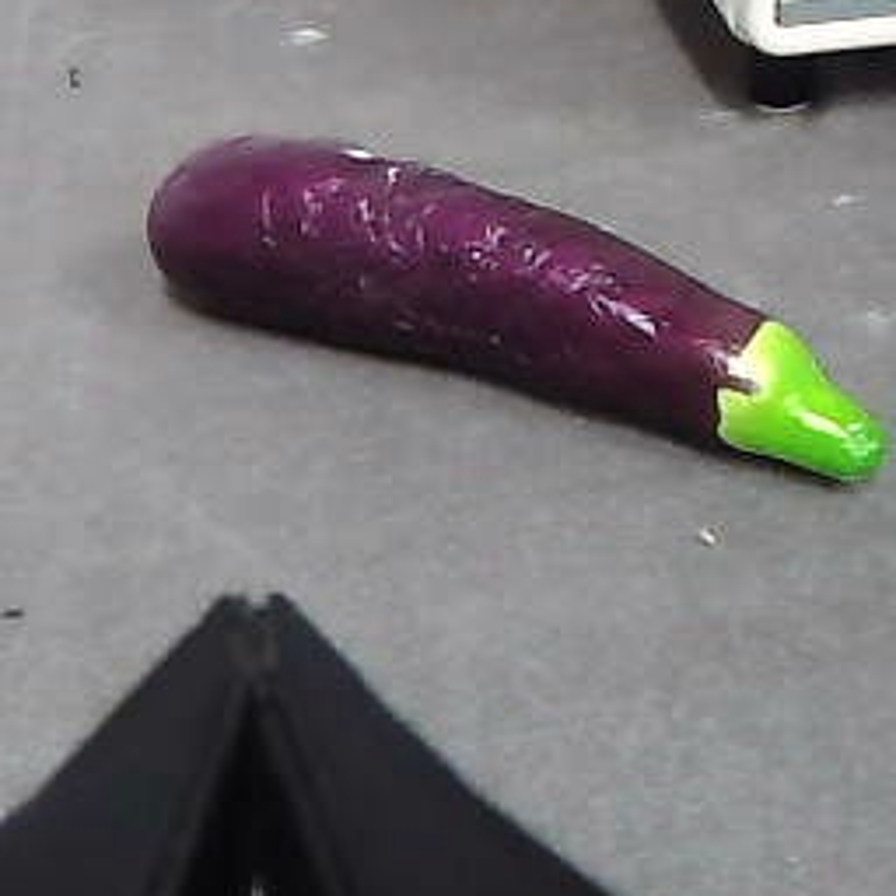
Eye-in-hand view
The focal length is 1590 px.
Give your best guess for how wide the eggplant is. [meters] Answer: About 0.037 m.
How long does the eggplant measure from end to end, in meters? Answer: About 0.155 m.
Give the depth of the eggplant relative to the camera. [meters] Answer: About 0.348 m.
